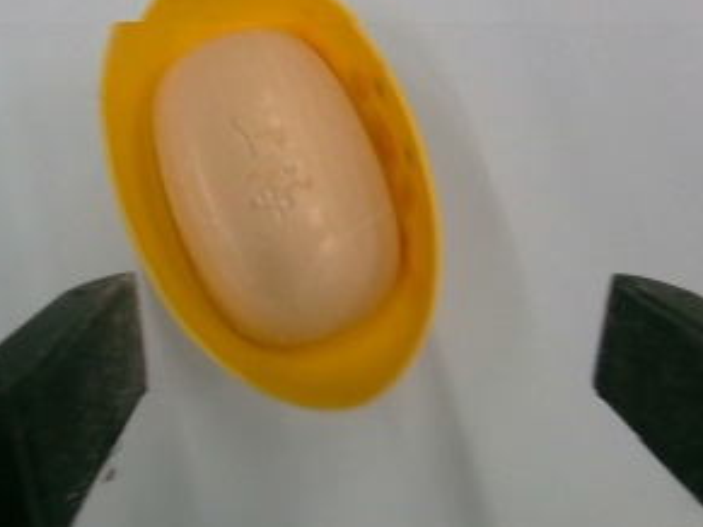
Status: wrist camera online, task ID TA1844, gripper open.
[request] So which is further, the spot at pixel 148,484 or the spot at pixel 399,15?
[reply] The spot at pixel 399,15.
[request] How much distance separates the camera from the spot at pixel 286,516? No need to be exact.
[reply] About 16cm.
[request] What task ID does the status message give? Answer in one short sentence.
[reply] The task ID is TA1844.
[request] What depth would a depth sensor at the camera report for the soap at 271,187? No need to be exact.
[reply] About 13cm.
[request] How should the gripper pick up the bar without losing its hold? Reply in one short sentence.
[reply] Grip it firmly but gently across its narrower sides, as its smooth surface could slip.
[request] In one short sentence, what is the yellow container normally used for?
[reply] It is normally used to hold a bar of soap.
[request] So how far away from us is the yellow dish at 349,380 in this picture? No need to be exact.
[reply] About 14cm.
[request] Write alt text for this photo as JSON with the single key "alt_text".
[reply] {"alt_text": "A pale pinkish bar of soap in a yellow oval dish on a white surface, with dark gripper fingers at either side."}
